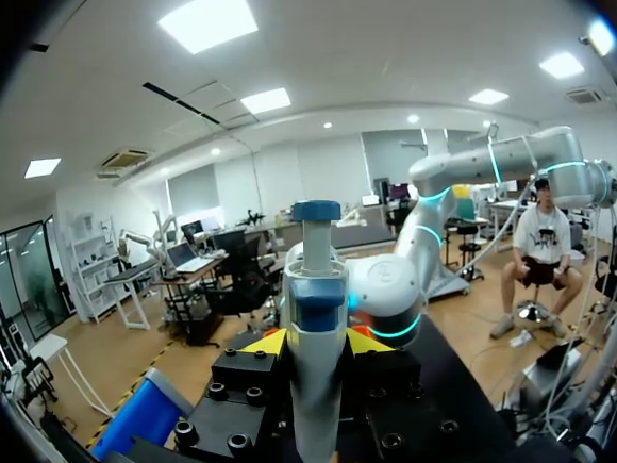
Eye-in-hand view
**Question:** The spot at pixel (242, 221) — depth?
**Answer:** The depth is 469.3 cm.

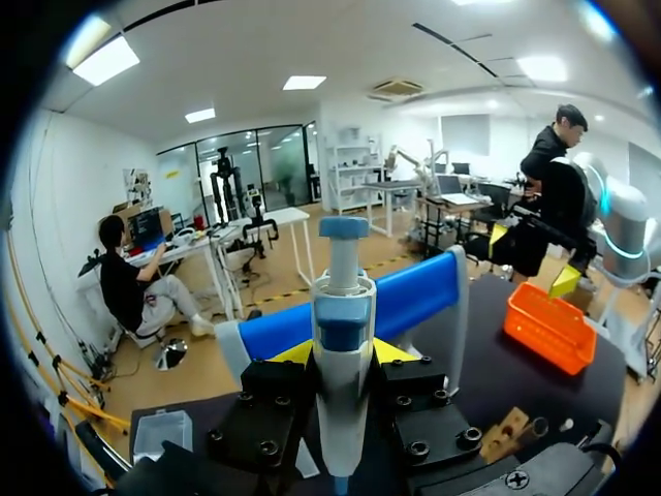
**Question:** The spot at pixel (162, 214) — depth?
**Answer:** The depth is 242.0 cm.

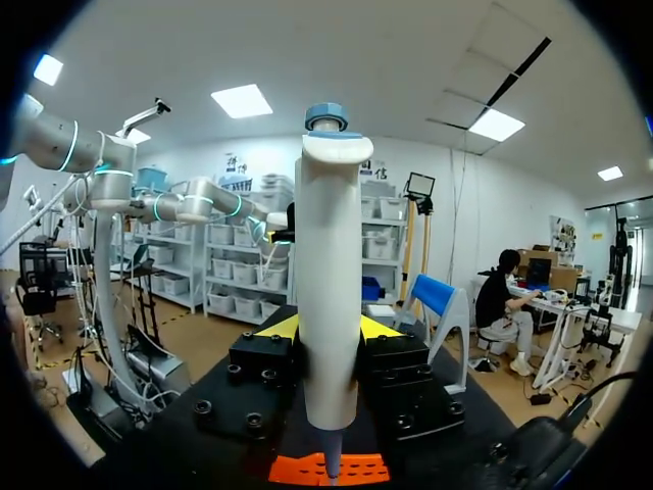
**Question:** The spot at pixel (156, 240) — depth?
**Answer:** The depth is 279.1 cm.

